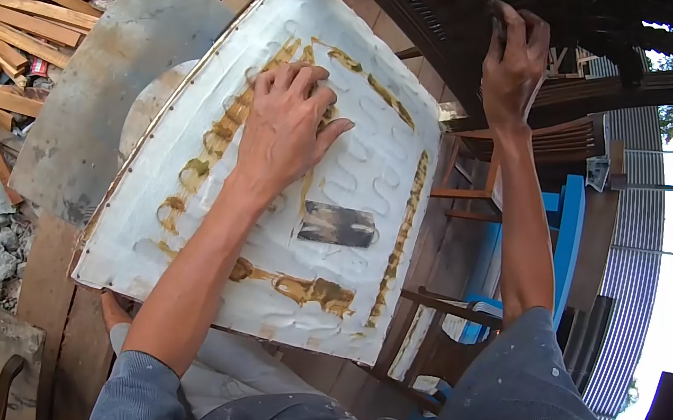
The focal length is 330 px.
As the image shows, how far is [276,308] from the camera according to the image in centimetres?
38.8

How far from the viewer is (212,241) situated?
0.290 m

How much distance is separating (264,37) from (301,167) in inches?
6.40

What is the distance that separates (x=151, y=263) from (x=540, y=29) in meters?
0.467

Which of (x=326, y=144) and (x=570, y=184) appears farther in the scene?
(x=570, y=184)

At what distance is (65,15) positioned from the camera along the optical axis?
0.715m

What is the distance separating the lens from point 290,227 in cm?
38.0

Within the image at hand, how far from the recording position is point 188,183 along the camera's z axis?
0.987 ft

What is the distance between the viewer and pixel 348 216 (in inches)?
16.53

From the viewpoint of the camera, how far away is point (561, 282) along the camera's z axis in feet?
6.635

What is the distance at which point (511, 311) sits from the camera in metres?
0.347

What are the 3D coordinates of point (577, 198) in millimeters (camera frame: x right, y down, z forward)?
(1999, -35, 2152)

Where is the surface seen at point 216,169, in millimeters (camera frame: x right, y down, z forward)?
(-123, -41, 318)

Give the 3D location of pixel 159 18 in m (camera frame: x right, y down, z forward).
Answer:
(-0.395, -0.431, 0.566)

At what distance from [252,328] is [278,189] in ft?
0.594

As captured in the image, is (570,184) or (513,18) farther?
(570,184)

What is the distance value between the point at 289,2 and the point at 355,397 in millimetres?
2056

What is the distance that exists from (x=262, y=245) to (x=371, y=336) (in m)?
0.268

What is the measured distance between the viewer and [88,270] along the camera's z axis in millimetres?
251

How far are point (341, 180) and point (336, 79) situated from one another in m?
0.131
